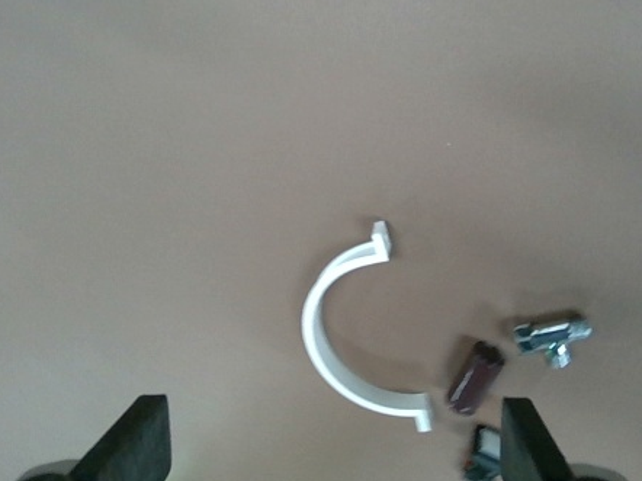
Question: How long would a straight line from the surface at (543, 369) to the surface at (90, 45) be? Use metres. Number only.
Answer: 0.469

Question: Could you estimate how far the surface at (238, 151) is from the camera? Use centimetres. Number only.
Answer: 47.2

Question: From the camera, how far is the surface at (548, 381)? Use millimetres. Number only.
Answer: 481

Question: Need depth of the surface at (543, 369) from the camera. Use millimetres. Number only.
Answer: 478

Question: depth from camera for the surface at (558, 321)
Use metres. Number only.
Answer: 0.447

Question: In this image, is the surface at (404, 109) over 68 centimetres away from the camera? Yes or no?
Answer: no

